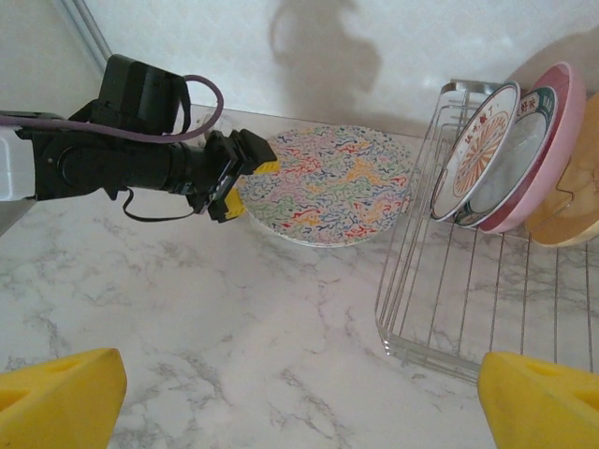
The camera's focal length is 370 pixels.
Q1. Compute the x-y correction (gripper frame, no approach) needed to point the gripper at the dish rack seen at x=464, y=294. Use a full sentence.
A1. The gripper should go 19.6 centimetres to the right and 18.7 centimetres down.

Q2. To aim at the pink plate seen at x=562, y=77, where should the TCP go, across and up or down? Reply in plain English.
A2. 26.4 centimetres to the right and 5.6 centimetres up to line up with the pink plate seen at x=562, y=77.

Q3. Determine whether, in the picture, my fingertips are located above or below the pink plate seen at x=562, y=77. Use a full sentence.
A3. In the picture, the fingertips are below the pink plate seen at x=562, y=77.

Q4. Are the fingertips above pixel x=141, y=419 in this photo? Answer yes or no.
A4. Yes.

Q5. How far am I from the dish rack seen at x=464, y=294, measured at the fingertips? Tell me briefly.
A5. Around 40.6 centimetres, I'd say.

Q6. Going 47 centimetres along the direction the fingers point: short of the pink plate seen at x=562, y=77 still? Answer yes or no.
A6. no

